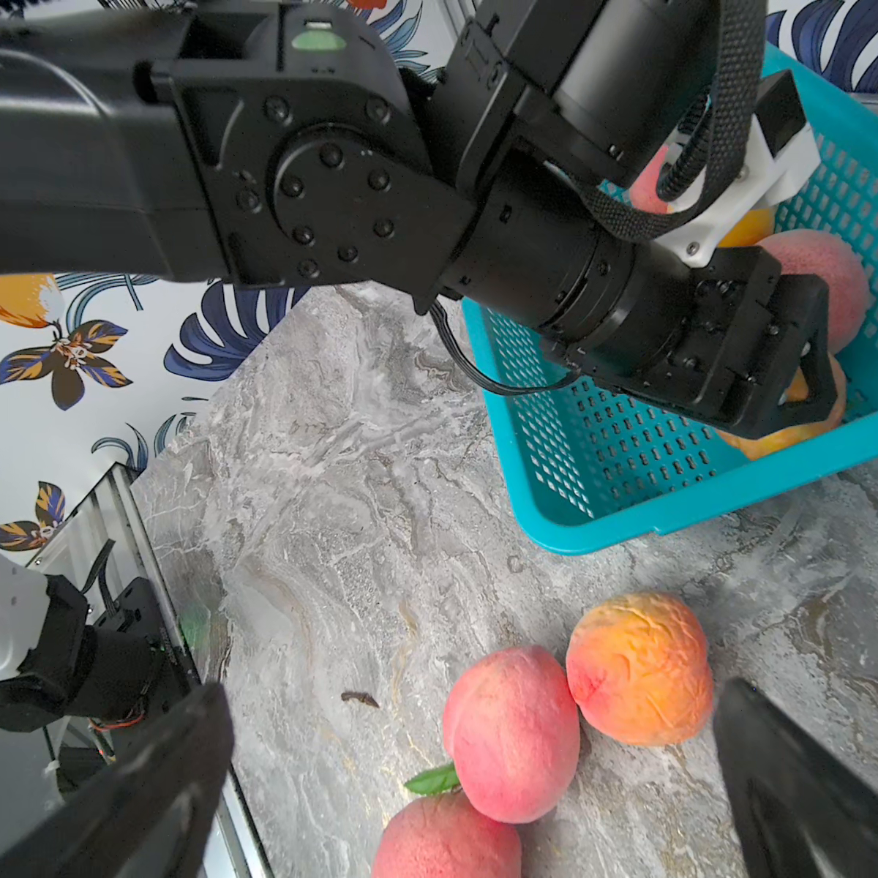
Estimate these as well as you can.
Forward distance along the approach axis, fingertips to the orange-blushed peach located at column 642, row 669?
About 10.0 centimeters
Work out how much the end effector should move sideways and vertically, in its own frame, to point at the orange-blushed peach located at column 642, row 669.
Right: 7.7 centimeters and down: 11.2 centimeters
